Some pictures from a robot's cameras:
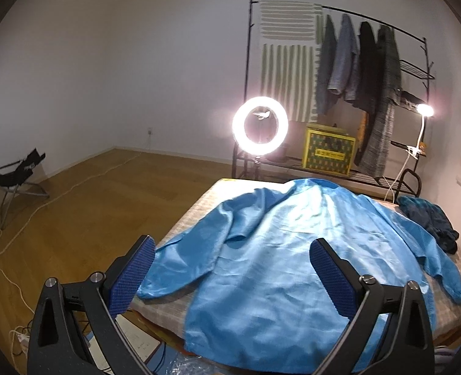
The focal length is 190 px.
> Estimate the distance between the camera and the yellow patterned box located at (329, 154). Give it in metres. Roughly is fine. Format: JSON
{"estimate_m": 1.12}
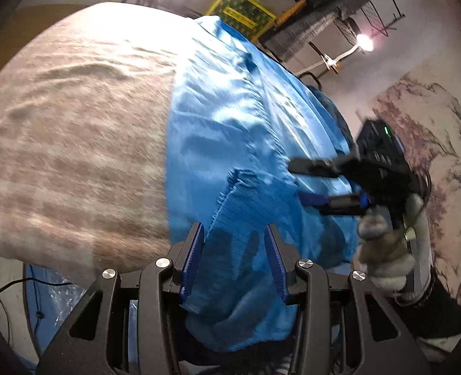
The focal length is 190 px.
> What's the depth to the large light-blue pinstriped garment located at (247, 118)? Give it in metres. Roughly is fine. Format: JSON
{"estimate_m": 0.24}
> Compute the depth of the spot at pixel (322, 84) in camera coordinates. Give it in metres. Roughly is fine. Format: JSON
{"estimate_m": 1.53}
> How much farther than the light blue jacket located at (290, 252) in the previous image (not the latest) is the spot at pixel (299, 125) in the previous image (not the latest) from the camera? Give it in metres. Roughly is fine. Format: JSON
{"estimate_m": 0.78}
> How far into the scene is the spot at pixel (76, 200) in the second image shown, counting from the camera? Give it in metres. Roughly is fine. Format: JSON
{"estimate_m": 0.10}
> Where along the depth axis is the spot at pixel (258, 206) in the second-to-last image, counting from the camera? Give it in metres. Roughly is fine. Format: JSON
{"estimate_m": 0.60}
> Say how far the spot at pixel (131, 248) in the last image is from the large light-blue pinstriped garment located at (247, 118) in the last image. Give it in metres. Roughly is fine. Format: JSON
{"estimate_m": 0.21}
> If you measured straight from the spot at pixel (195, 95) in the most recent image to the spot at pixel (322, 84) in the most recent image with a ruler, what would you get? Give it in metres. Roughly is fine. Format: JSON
{"estimate_m": 1.90}
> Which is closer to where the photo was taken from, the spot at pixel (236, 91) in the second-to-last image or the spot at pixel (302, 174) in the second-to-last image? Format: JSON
{"estimate": "spot at pixel (302, 174) in the second-to-last image"}
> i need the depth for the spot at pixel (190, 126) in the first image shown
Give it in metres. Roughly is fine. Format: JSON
{"estimate_m": 2.06}
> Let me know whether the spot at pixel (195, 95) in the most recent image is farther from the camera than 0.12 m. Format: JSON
{"estimate": true}
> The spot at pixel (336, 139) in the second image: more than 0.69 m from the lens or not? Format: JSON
{"estimate": false}
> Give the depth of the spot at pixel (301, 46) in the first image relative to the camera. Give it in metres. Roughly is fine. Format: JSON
{"estimate_m": 0.95}
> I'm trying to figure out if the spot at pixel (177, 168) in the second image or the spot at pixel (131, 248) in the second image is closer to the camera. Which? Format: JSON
{"estimate": "spot at pixel (131, 248) in the second image"}
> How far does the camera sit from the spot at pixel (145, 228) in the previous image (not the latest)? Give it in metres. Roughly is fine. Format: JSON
{"estimate_m": 1.08}
